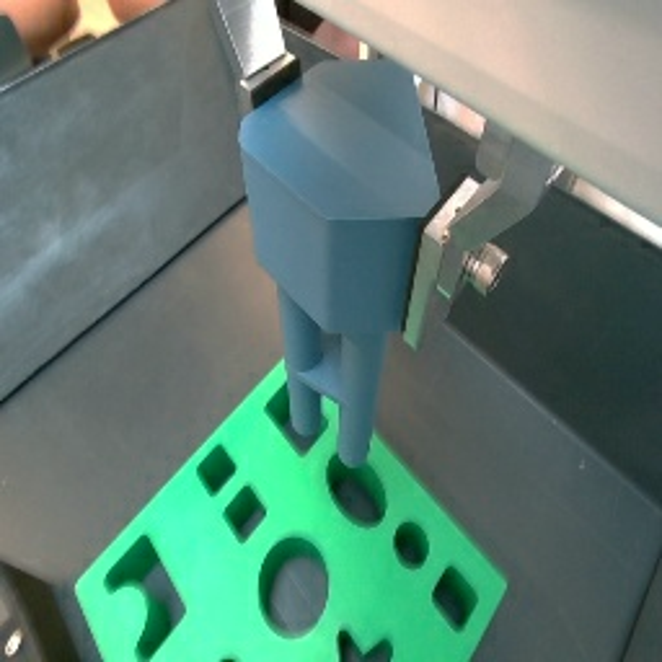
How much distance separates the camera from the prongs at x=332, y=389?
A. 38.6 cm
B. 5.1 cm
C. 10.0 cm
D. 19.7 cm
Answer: D
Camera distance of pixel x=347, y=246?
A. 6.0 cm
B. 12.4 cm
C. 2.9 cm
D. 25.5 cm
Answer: B
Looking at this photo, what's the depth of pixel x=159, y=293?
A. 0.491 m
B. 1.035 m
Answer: A
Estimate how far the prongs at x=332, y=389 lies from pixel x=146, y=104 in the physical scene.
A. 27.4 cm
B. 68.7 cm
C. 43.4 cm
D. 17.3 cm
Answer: C
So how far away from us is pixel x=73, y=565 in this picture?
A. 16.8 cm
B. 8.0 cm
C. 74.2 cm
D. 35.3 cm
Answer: D
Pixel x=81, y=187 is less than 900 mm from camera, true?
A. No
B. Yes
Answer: B
